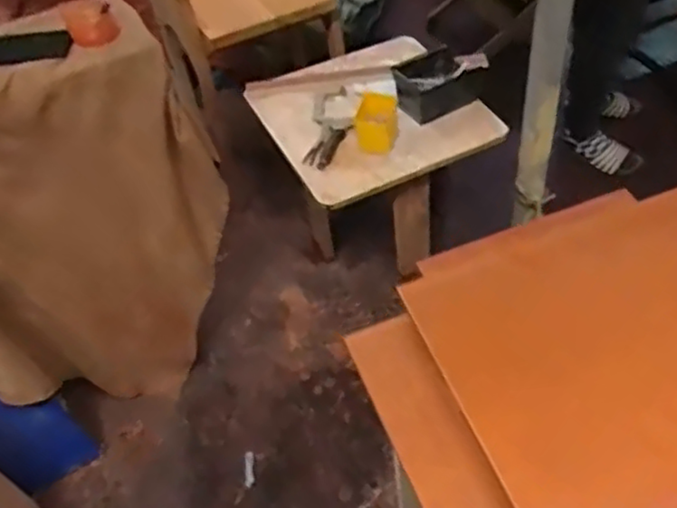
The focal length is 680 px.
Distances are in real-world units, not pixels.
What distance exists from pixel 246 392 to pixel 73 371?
1.267 feet

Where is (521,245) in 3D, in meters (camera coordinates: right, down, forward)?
(0.315, -0.014, 1.128)

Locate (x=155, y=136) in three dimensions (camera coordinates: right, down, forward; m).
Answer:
(-0.326, -0.212, 1.298)

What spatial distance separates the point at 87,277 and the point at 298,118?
0.603m

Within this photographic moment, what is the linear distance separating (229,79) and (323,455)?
1383 millimetres

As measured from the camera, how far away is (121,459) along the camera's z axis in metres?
1.607

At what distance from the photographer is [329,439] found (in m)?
1.566

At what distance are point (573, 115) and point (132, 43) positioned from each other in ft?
4.424

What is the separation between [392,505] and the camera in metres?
1.440

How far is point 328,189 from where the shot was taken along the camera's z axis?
1.552 metres

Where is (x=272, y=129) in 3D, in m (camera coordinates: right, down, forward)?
(-0.148, -0.291, 1.643)

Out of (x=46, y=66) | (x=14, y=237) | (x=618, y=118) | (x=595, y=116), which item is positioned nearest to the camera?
(x=46, y=66)

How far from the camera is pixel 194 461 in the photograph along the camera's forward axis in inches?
63.56

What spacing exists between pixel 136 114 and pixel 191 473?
2.712 ft

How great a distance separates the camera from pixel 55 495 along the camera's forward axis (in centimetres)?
150.6

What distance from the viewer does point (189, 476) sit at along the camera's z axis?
5.274 ft

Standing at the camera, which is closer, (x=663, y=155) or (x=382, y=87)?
(x=382, y=87)

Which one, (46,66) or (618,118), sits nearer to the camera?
(46,66)

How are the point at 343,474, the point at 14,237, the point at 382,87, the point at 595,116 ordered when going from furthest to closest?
the point at 595,116 > the point at 382,87 > the point at 343,474 > the point at 14,237

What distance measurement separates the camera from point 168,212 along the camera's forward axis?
1.426 metres

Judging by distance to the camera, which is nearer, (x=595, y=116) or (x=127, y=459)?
(x=127, y=459)

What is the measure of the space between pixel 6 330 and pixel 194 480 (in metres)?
0.515

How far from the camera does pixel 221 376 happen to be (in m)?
1.757
